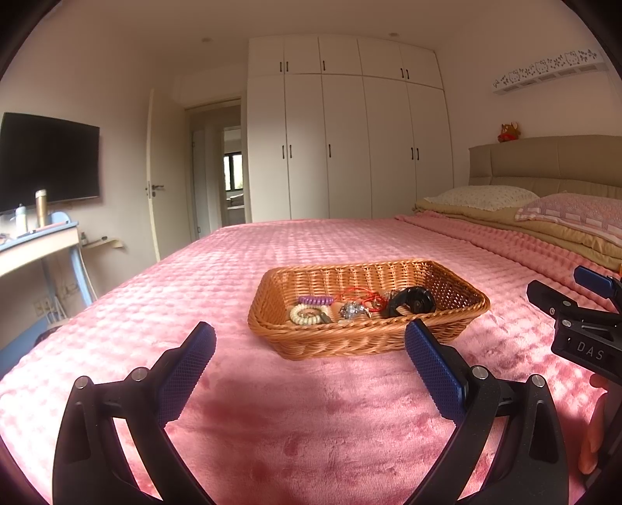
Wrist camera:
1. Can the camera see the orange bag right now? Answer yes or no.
No
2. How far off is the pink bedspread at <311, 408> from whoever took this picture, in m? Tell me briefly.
0.18 metres from the camera.
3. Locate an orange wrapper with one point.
I don't see the orange wrapper anywhere in the frame.
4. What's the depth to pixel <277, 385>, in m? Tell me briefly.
It's about 0.21 metres away.
